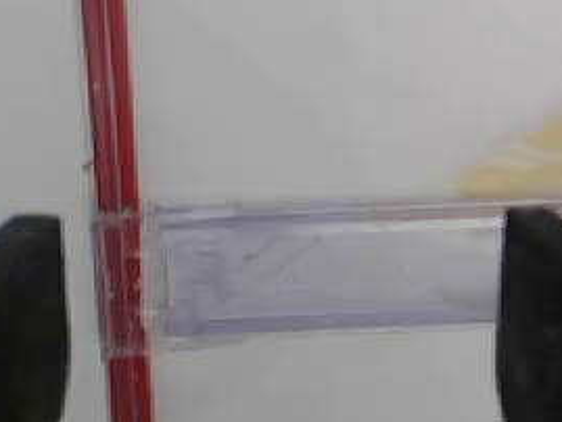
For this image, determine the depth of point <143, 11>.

0.242 m

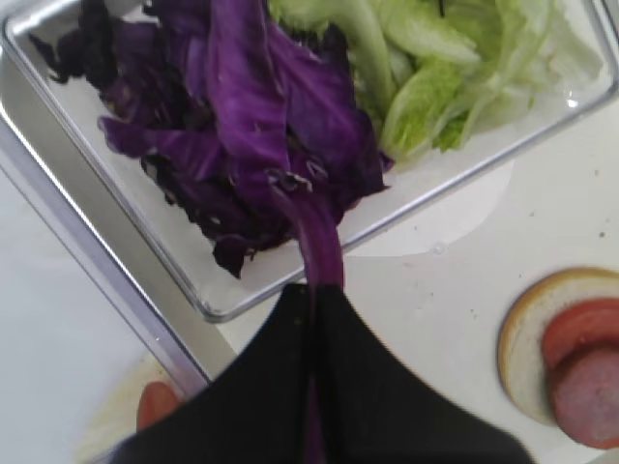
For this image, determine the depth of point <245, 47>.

0.174 m

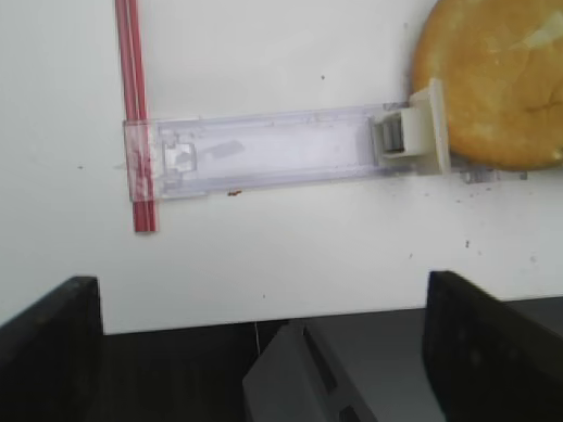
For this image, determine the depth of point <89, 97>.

0.253 m

